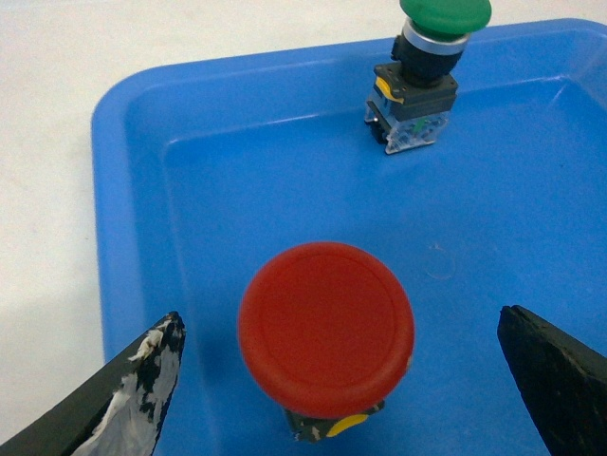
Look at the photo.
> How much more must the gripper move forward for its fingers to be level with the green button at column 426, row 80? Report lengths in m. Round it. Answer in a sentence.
The forward distance from the fingertips along the approach axis to the green button at column 426, row 80 is 0.11 m.
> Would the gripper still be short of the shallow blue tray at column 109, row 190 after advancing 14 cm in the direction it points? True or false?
False.
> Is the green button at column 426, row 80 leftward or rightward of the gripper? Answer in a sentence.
Relative to the gripper, the green button at column 426, row 80 is on the right.
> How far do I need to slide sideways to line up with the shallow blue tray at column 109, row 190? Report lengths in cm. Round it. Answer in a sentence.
For the fingers to line up with the shallow blue tray at column 109, row 190, the hand should shift 9 cm to the left.
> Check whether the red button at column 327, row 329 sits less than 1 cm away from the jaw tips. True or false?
False.
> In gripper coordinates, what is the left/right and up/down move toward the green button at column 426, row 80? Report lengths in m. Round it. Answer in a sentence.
The gripper should go 0.05 m to the right and 0.04 m up.
